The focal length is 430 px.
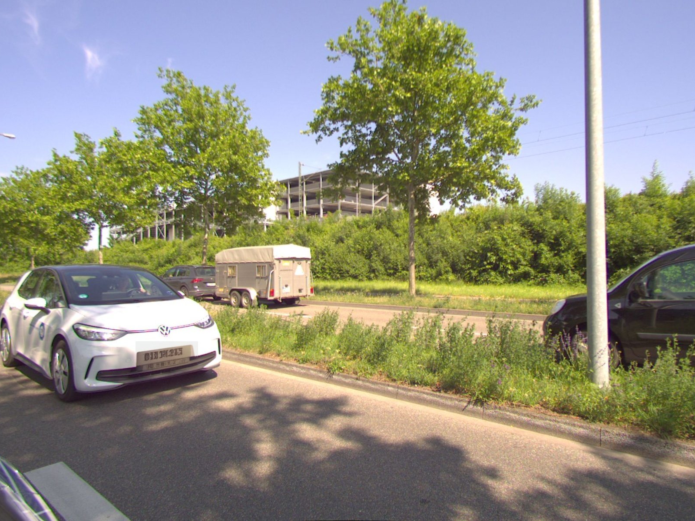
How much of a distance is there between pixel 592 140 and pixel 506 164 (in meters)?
12.9

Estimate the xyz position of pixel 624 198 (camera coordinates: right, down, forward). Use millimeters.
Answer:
(18017, -3920, 27978)

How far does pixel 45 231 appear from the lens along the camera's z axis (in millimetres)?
43838

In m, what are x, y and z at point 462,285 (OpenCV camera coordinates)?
(6.93, 1.47, 26.01)

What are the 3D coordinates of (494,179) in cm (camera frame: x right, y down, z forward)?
(554, -297, 1631)

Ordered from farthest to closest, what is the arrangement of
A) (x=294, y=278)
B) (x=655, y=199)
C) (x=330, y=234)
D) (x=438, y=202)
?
(x=330, y=234)
(x=655, y=199)
(x=438, y=202)
(x=294, y=278)

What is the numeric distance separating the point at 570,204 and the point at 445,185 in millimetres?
12775

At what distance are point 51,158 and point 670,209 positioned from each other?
41.4 m

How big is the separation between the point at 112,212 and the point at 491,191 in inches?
1203

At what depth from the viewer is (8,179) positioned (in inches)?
1786

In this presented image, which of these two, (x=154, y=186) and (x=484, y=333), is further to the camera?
(x=154, y=186)

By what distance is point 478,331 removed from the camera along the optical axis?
9756 millimetres

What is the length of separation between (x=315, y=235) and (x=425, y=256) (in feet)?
60.0

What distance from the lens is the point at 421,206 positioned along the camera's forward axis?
64.2 feet

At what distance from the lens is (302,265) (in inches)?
573

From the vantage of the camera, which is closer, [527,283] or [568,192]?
[527,283]

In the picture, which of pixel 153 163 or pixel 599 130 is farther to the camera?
pixel 153 163

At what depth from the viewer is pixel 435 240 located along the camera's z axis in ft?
93.5

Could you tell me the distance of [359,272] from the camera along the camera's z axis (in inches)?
1217

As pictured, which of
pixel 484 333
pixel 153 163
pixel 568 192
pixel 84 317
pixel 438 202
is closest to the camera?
pixel 84 317

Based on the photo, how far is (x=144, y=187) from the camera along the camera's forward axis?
77.1 feet

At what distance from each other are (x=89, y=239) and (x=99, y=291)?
47.3 metres

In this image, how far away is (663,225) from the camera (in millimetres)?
20473
